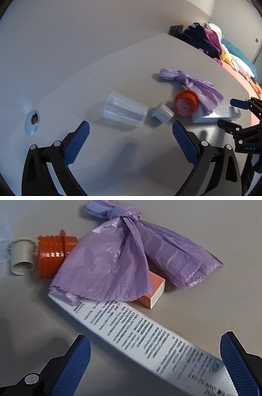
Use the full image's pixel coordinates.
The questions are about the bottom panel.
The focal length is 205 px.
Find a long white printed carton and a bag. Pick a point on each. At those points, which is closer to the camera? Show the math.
Long white printed carton: pixel (148, 336), depth ≈ 12.0 cm
Bag: pixel (128, 256), depth ≈ 15.0 cm
Compare the depths: 12.0 < 15.0
Closer to the camera: long white printed carton
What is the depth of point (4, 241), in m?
0.163
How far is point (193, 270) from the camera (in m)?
0.160
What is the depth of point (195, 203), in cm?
23.0
